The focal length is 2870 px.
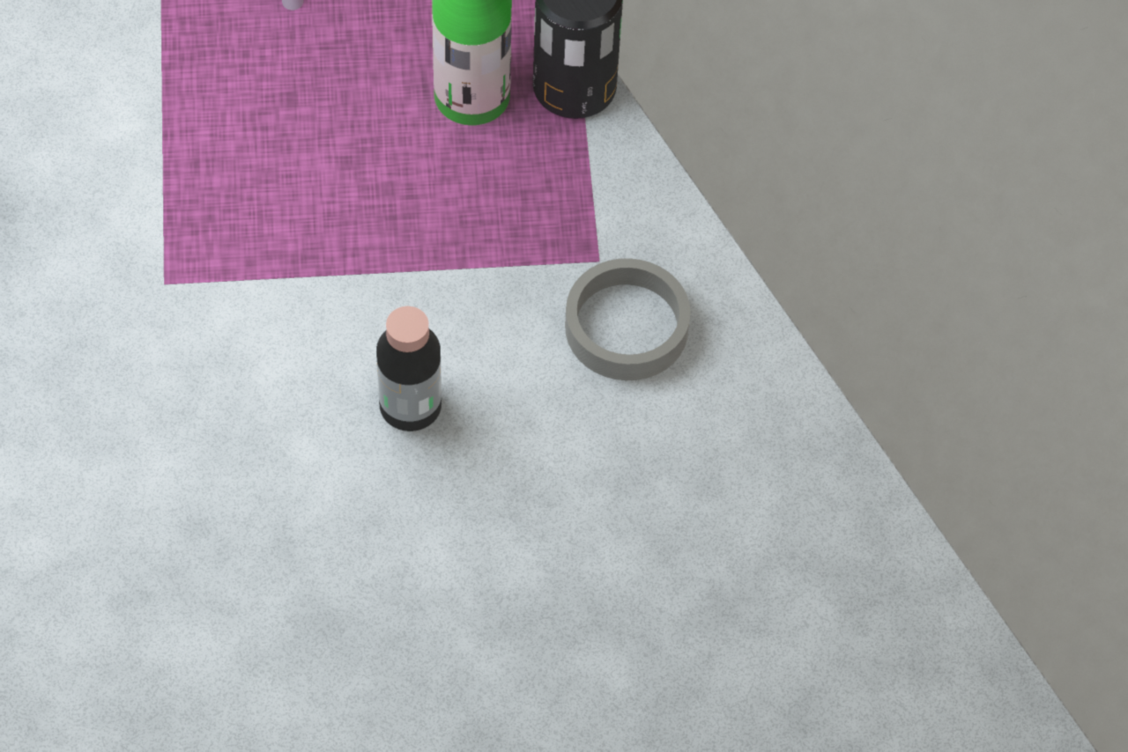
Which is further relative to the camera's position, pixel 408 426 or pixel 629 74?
pixel 629 74

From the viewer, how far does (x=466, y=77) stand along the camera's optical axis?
2.18m

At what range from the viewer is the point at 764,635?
2.02 metres

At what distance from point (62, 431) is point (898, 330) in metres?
1.07

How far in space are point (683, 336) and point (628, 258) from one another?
0.08 meters

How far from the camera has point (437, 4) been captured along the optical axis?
2138 millimetres

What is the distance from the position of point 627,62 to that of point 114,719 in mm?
1282

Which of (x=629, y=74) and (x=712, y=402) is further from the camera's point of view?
(x=629, y=74)

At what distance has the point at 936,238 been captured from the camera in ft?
9.69

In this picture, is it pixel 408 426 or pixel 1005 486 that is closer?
pixel 408 426

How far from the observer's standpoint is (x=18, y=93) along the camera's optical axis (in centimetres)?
224.0

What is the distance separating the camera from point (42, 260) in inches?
85.12

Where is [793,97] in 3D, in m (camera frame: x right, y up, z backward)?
(0.243, 0.295, -3.040)

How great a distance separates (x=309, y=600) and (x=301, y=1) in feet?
1.73

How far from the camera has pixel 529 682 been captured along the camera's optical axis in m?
2.00

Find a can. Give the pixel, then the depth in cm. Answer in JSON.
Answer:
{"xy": [576, 55], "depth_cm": 216.7}

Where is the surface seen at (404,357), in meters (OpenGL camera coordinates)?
(-0.112, 0.013, -2.019)

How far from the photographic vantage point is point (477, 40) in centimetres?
214.4
